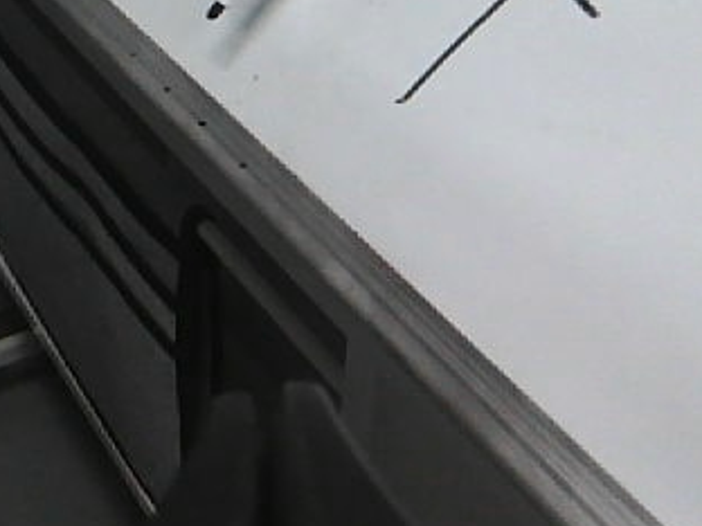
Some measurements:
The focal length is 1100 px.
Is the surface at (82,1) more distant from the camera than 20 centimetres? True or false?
true
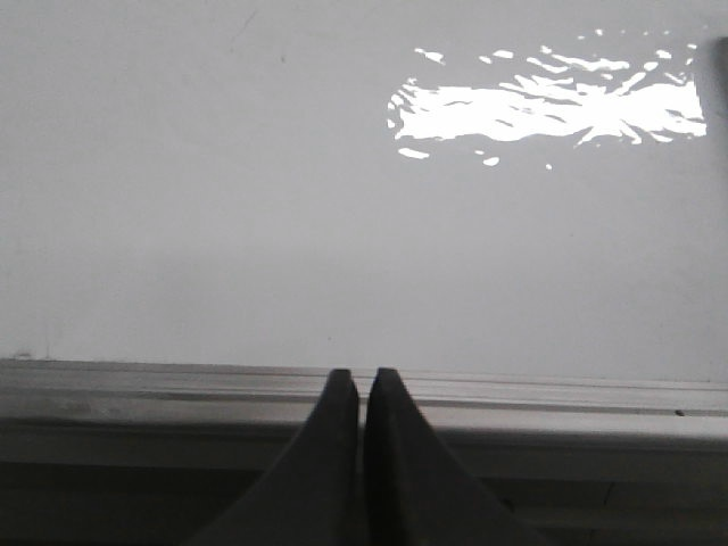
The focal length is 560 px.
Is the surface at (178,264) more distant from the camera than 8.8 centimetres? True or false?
true
